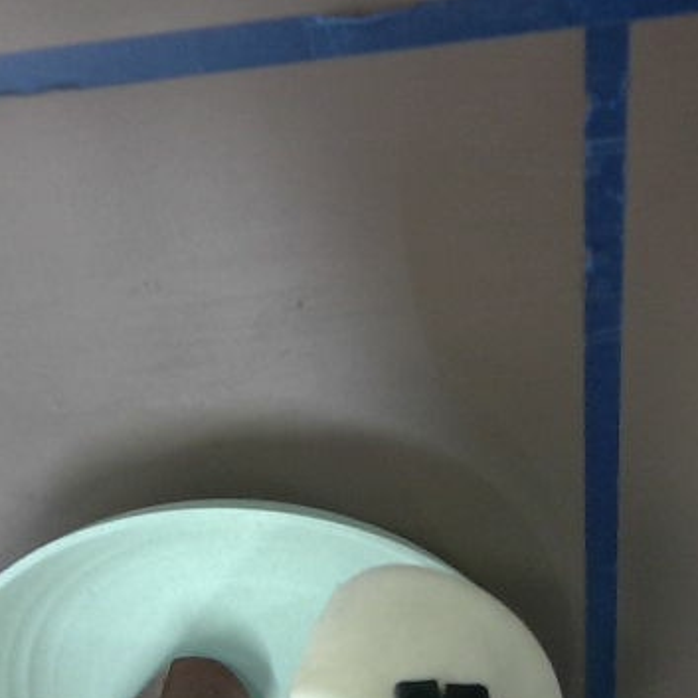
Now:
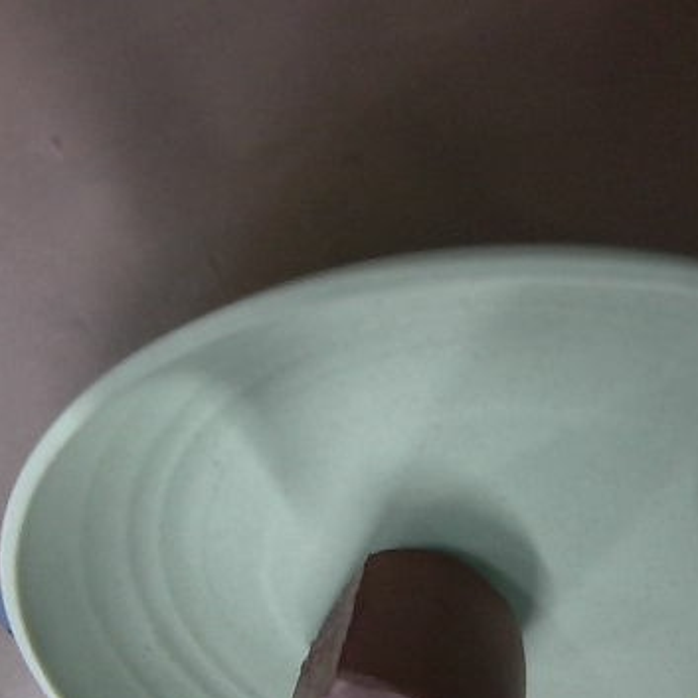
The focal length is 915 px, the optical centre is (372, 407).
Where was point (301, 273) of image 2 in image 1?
[172, 494]
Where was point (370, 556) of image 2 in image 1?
[175, 659]
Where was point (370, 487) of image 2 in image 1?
[182, 617]
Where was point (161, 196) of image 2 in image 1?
[106, 444]
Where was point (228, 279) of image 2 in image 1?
[130, 490]
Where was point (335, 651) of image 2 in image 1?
out of view
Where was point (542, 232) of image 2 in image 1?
[302, 495]
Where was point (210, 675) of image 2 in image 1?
out of view
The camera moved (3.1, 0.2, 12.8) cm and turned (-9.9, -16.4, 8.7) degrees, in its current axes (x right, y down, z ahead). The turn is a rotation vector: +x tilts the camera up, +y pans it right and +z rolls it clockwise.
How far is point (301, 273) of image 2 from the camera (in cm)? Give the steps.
Same point in image 1: (172, 494)
Lens distortion: small
Corrected for the turn = (172, 494) rotated by (9.9, 16.4, -8.7) degrees = (440, 344)
Parallax in x = 440 - 301 = 139 px
Pixels from centre = 440 - 372 = 68 px
Depth = (focal length * move right - pixels from centre * move ahead) / parallax = (915 * 3.1 - 68 * 12.8) / 139 = (2836.5 - 870.4) / 139 = 1966.1 / 139 = 14.1 cm
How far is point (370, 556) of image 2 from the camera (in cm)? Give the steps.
Same point in image 1: (175, 659)
Lens distortion: small
Corrected for the turn = (175, 659) rotated by (9.9, 16.4, -8.7) degrees = (468, 498)
Parallax in x = 468 - 370 = 98 px
Pixels from centre = 468 - 372 = 96 px
Depth = (focal length * move right - pixels from centre * move ahead) / parallax = (915 * 3.1 - 96 * 12.8) / 98 = (2836.5 - 1228.8) / 98 = 1607.7 / 98 = 16.4 cm
